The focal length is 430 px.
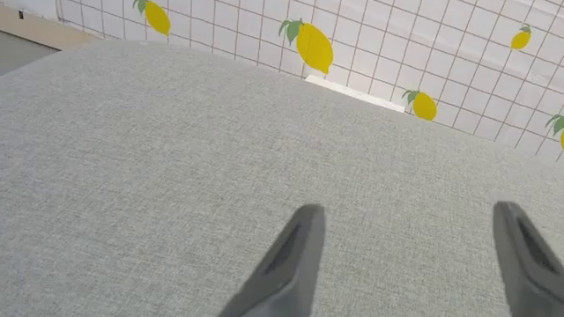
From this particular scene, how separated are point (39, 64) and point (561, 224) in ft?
1.380

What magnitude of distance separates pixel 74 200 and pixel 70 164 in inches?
1.35

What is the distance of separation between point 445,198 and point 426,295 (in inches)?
3.71

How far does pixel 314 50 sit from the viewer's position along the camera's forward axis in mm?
943

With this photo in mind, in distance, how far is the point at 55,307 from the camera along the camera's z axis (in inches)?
7.94

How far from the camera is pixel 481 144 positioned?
14.85 inches

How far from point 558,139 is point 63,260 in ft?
3.028

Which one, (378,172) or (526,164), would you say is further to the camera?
(526,164)

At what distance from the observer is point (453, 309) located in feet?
0.688

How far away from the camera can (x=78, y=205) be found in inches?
9.98

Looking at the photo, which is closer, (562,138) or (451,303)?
(451,303)

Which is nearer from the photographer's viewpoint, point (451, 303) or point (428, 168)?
point (451, 303)

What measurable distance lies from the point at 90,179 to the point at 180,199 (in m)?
0.051

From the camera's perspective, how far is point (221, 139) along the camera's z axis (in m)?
0.319

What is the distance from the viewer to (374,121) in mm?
380

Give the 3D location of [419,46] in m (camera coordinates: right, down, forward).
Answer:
(0.270, -0.229, 0.854)

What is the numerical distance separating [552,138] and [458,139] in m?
0.620

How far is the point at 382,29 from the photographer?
86.5 centimetres

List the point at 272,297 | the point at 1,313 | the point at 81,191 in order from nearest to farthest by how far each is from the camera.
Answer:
the point at 272,297 → the point at 1,313 → the point at 81,191

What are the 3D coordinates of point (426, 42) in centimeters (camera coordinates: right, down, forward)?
(28.2, -23.5, 84.5)

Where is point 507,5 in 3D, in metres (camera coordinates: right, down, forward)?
(0.412, -0.290, 0.756)

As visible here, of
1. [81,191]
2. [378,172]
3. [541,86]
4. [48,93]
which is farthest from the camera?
[541,86]

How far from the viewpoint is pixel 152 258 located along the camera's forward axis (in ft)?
0.741
